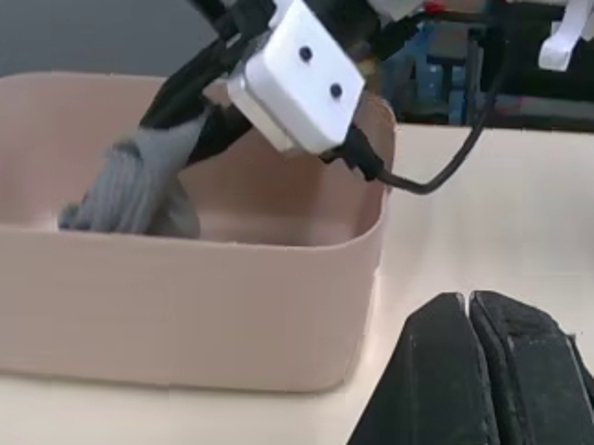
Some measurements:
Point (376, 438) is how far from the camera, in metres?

Around 0.069 m

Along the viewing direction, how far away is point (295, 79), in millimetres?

Around 269 mm

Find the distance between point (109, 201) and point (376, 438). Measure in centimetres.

Around 29.2 cm

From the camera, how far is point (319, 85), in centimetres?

Around 27.7 cm

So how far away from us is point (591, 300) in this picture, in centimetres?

Around 40.9 cm

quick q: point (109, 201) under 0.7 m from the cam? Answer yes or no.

Yes

